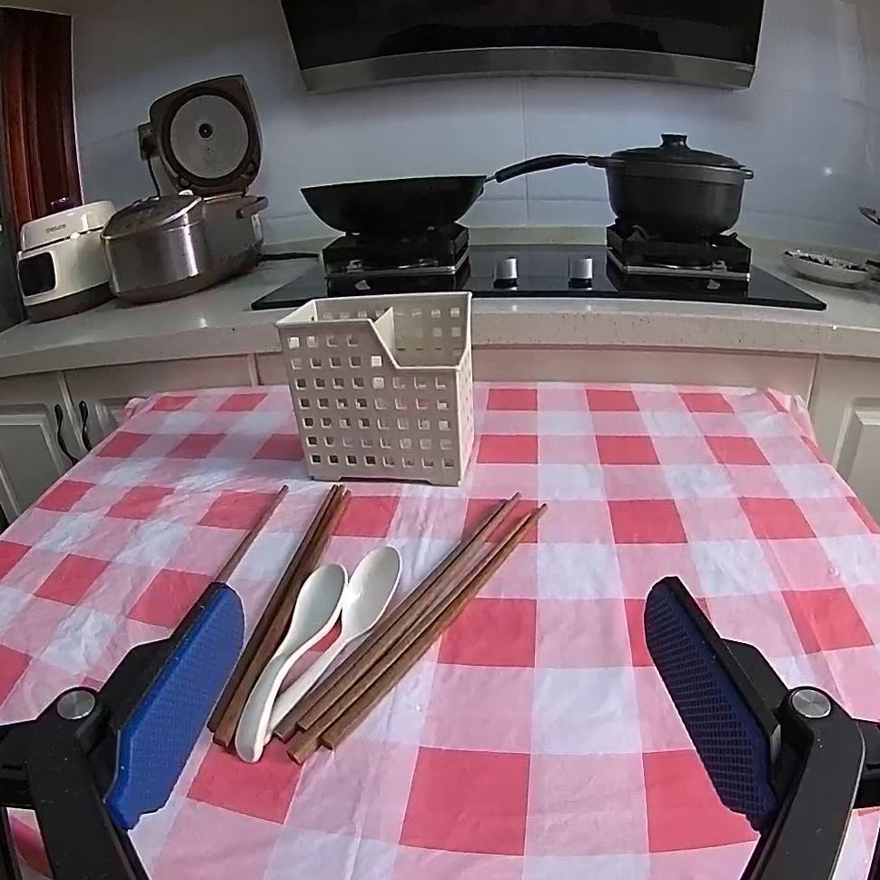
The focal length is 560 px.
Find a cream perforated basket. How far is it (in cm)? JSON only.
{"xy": [379, 372], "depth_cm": 43.6}
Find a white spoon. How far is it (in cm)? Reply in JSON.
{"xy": [318, 602], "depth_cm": 33.7}
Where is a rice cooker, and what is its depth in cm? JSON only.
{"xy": [61, 253], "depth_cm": 89.5}
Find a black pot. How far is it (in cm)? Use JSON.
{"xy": [667, 188], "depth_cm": 71.9}
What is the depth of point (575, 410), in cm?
59.7
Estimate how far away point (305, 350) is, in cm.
43.8
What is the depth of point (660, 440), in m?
0.523
